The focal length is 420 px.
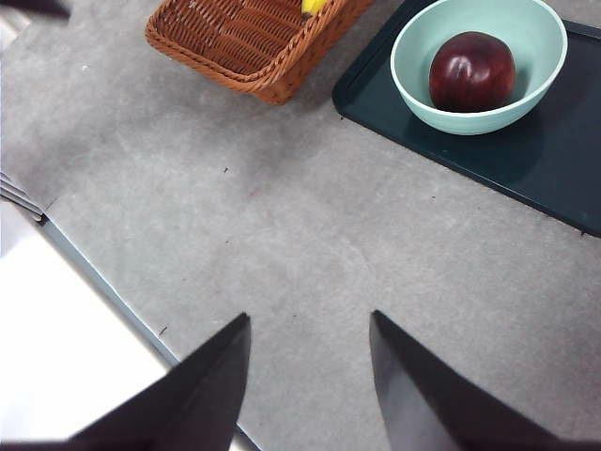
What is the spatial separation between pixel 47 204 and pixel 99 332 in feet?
0.593

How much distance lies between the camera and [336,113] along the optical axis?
40.1 cm

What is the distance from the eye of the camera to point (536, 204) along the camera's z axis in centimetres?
30.3

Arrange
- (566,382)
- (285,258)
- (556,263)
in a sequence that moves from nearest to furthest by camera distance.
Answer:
(566,382) → (556,263) → (285,258)

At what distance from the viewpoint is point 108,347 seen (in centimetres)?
37.1

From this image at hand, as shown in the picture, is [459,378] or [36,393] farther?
[36,393]

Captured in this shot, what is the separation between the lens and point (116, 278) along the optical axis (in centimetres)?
39.8

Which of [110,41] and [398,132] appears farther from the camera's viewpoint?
[110,41]

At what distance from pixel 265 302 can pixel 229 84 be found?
0.191 meters

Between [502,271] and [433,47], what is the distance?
0.194m

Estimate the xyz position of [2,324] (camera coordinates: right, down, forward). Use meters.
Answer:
(-0.300, 0.099, 0.416)

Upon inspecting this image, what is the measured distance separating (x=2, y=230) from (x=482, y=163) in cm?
50.2

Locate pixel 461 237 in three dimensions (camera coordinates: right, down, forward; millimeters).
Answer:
(114, 10, 317)

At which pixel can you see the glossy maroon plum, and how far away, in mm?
(471,70), 304 mm

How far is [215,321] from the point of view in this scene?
0.349 m

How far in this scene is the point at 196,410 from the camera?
0.079 meters

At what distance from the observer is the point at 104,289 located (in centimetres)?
40.1

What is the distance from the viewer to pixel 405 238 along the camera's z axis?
0.329 meters
